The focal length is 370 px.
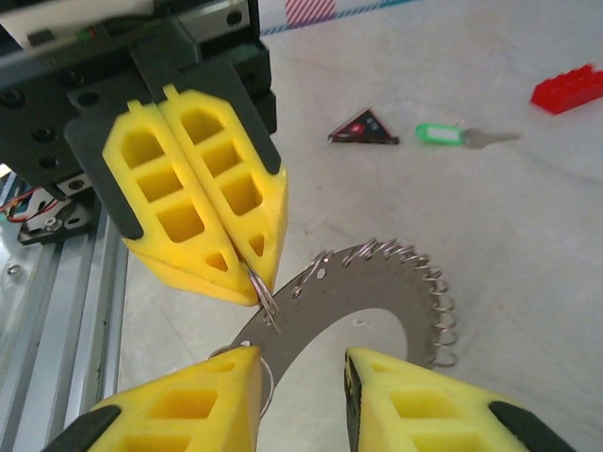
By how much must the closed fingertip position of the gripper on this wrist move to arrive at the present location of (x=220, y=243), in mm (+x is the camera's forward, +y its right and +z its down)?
(10, -23, -31)

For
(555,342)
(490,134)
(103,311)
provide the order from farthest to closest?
(490,134), (103,311), (555,342)

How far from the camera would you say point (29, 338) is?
0.270 metres

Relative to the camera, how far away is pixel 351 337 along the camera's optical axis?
239mm

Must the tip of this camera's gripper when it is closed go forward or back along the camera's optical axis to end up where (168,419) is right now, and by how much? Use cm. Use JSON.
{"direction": "back", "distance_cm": 3.2}

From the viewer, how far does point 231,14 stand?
13.2cm

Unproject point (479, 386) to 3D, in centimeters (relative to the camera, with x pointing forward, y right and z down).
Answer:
(21.0, 10.4, 9.1)

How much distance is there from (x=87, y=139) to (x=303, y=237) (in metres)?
0.211

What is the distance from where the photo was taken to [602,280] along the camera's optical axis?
24.2 centimetres

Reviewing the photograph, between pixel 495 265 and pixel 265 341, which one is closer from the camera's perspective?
pixel 265 341

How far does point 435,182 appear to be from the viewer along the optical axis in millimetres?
322

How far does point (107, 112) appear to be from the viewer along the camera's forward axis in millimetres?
107

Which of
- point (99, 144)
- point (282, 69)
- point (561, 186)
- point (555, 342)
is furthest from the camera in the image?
point (282, 69)

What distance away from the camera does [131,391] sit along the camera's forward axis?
69 millimetres

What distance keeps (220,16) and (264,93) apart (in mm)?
36

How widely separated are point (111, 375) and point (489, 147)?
36.2 centimetres

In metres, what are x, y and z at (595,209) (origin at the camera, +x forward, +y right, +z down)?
(0.280, 0.228, -0.014)

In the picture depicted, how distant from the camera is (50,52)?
0.110 meters

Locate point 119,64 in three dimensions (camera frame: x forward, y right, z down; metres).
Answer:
(0.113, -0.055, -0.050)

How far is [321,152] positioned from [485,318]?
0.699 ft

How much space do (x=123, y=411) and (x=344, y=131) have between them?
34.7 cm

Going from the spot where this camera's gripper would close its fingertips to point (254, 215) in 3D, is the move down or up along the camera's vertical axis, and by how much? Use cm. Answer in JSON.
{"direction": "up", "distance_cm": 3.9}

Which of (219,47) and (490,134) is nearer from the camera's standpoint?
(219,47)

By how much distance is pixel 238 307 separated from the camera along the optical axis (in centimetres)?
26.5

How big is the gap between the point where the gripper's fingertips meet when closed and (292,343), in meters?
0.026

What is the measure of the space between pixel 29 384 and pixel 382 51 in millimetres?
518

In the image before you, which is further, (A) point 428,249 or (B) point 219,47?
(A) point 428,249
